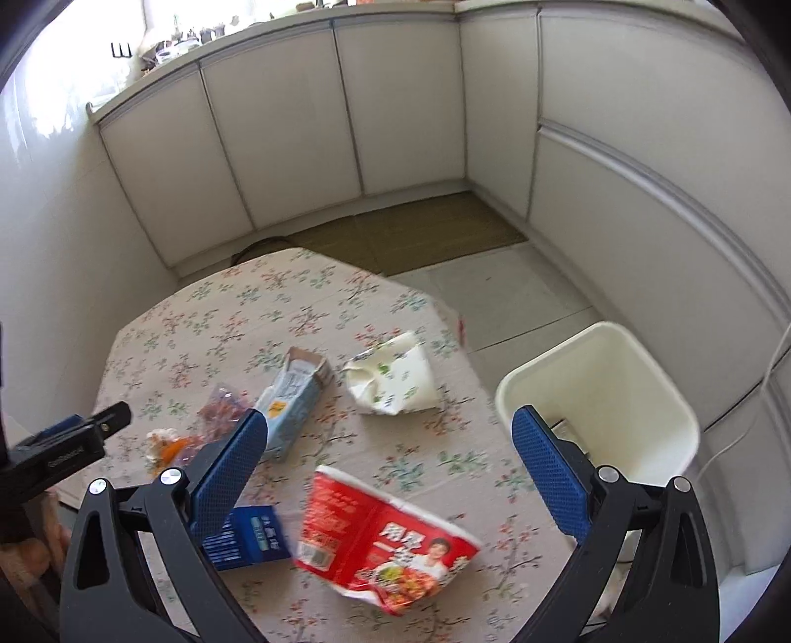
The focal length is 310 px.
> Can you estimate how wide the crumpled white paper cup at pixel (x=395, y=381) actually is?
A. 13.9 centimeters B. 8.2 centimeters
B
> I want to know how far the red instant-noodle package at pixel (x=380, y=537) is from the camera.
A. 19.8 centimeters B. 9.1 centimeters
A
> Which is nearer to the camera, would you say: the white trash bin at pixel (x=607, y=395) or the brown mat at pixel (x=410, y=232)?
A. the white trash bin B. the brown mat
A
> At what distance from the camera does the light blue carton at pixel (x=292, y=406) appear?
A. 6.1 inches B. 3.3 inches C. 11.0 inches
C
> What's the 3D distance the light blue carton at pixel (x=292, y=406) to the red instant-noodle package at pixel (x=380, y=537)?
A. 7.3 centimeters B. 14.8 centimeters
B
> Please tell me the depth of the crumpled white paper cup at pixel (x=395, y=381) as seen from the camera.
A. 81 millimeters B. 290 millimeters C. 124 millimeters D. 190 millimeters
B
